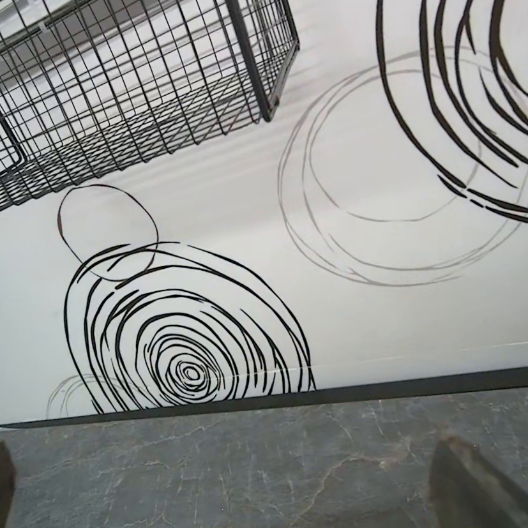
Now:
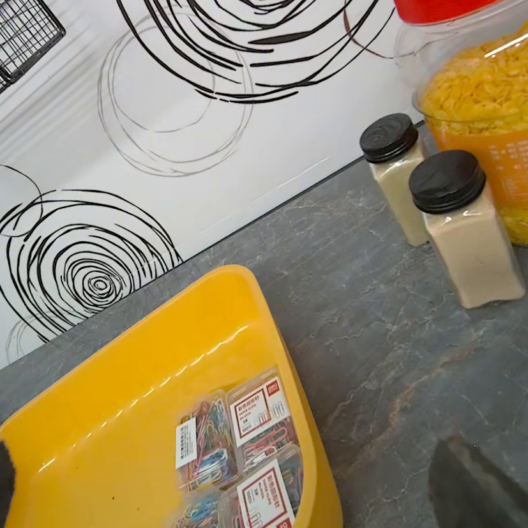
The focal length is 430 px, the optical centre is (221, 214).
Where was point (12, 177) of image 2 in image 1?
[130, 209]
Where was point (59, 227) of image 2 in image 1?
[166, 288]
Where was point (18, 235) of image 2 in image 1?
[110, 279]
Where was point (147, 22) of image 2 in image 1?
[408, 61]
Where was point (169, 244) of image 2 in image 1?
[305, 359]
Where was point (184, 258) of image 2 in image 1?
[320, 386]
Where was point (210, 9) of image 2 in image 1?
[521, 67]
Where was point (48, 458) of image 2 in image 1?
out of view
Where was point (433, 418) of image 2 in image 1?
out of view
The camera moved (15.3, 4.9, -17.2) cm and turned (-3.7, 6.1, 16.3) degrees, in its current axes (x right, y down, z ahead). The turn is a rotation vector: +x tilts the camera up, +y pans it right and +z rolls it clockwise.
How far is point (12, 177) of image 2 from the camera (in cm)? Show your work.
Match in image 1: (130, 209)
Lens distortion: small
With the camera's turn undone = (130, 209) rotated by (3.7, -6.1, -16.3) degrees = (80, 214)
Parallax in x = 80 - 12 = 68 px
Pixels from centre = 80 - 221 = -141 px
Depth = (focal length × move right - pixels from centre × move ahead) / parallax = (430 × 15.3 - (-141) × (-17.2)) / 68 = (6579 - 2425.2) / 68 = 4153.8 / 68 = 61.1 cm
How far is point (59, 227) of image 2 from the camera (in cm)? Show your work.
Match in image 1: (166, 288)
Lens distortion: small
With the camera's turn undone = (166, 288) rotated by (3.7, -6.1, -16.3) degrees = (139, 280)
Parallax in x = 139 - 59 = 80 px
Pixels from centre = 139 - 221 = -82 px
Depth = (focal length × move right - pixels from centre × move ahead) / parallax = (430 × 15.3 - (-82) × (-17.2)) / 80 = (6579 - 1410.4) / 80 = 5168.6 / 80 = 64.6 cm
